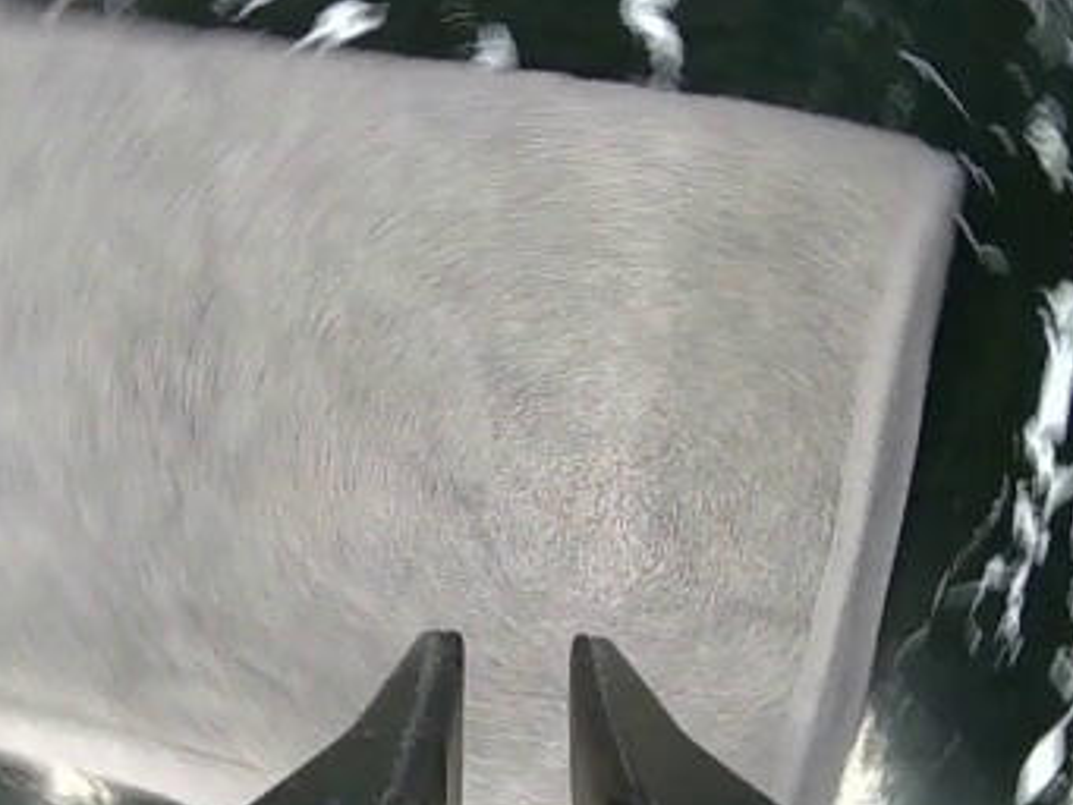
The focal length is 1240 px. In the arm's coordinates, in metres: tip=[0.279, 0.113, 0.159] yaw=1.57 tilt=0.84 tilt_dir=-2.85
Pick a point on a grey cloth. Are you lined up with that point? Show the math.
Grey cloth: at (80, 378)
Where the gripper would land if it went straight down: (706, 544)
Offset right in the image: about -0.163 m
Offset up in the image: about 0.040 m
Image right, in the arm's axes = (cos(yaw), sin(yaw)) = (cos(1.57), sin(1.57)) = (0.001, 1.000)
Image up, in the arm's axes = (-sin(yaw), cos(yaw)) = (-1.000, 0.001)
Move = offset right * image right + offset up * image up = -0.163 * (0.001, 1.000) + 0.040 * (-1.000, 0.001) = (-0.040, -0.163) m
Goal = tip + move = (0.279, 0.113) + (-0.040, -0.163) = (0.239, -0.050) m
Length of the move = sqrt((-0.040)^2 + (-0.163)^2) = 0.168 m
Lined up (within 0.02 m)? 0.168 >= 0.02, so no
